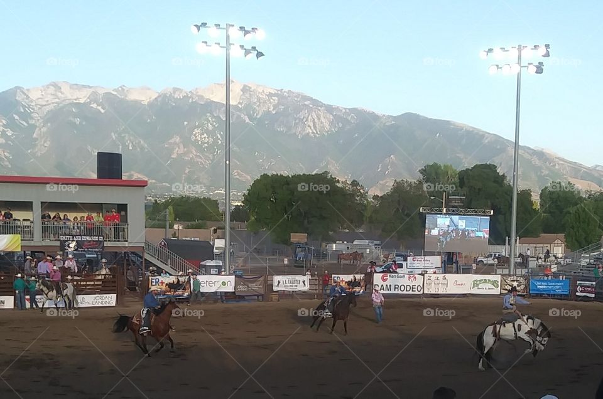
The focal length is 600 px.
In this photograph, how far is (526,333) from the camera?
14.3m

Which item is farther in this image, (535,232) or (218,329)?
(535,232)

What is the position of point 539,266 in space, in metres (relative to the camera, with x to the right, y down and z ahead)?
(19.09, 5.36, 48.28)

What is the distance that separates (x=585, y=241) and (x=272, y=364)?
65.8 m

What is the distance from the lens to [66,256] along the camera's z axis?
27.9 meters

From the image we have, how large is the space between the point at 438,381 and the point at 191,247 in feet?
105

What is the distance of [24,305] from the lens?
75.9 ft

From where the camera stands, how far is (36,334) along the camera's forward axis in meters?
18.2

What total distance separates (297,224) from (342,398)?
61.4 m

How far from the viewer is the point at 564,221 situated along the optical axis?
78.5 meters

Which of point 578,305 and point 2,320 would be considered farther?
point 578,305

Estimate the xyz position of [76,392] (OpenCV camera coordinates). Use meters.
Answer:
(-4.44, 3.82, 11.91)

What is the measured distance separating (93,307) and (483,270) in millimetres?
32604

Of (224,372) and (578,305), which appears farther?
(578,305)

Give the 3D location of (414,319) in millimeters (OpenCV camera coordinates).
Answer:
(4118, 4369, 21891)

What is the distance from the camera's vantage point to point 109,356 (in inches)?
598

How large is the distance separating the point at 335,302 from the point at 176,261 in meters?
16.1

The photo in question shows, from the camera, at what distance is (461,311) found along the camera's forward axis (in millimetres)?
24281

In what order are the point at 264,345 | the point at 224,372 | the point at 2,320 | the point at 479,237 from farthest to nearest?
the point at 479,237 → the point at 2,320 → the point at 264,345 → the point at 224,372

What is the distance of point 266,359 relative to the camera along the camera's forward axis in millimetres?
14992

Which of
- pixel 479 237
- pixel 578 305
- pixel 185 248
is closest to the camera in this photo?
pixel 578 305

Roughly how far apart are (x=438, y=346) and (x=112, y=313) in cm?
1215

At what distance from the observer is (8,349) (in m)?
15.9
